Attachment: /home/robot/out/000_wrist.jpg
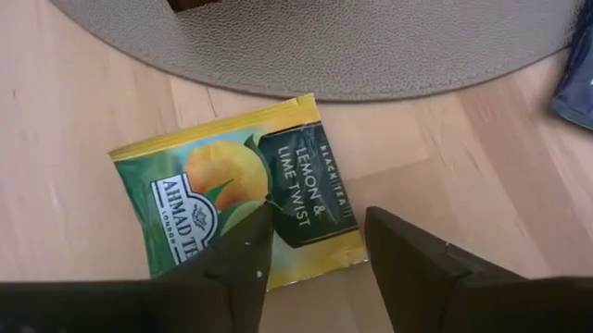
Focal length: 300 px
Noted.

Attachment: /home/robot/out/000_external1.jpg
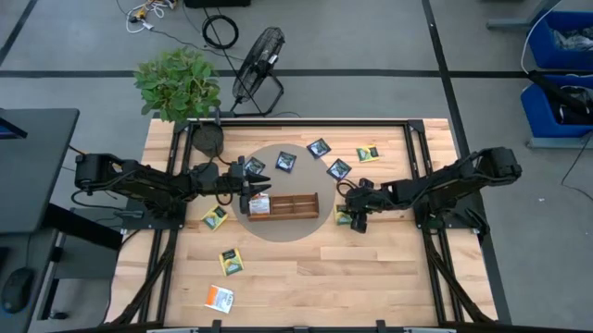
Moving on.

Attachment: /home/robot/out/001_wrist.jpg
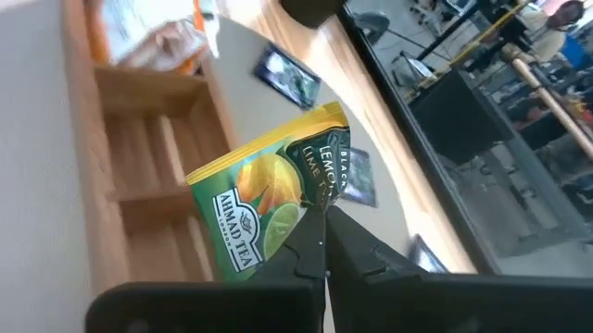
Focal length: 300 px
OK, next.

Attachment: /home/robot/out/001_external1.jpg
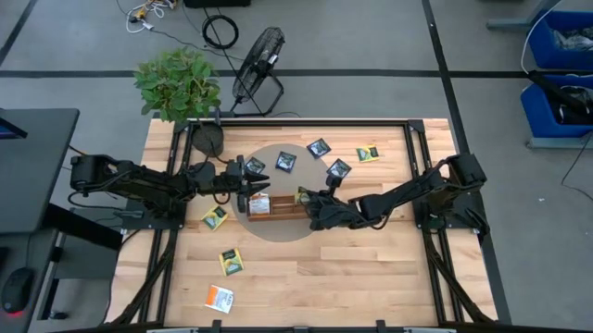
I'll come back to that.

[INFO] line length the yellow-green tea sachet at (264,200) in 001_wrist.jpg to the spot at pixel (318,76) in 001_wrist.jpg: 29 centimetres
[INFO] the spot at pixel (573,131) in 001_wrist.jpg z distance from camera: 186 centimetres
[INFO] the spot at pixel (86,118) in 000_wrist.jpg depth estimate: 11 centimetres
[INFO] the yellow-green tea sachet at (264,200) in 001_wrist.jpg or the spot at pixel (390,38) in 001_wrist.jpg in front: the yellow-green tea sachet at (264,200) in 001_wrist.jpg
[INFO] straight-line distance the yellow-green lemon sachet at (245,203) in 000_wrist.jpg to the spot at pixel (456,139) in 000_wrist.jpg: 8 centimetres
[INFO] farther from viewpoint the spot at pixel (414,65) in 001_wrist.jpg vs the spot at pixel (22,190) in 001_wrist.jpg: the spot at pixel (414,65) in 001_wrist.jpg
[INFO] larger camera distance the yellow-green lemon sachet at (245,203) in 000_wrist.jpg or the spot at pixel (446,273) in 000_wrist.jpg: the yellow-green lemon sachet at (245,203) in 000_wrist.jpg
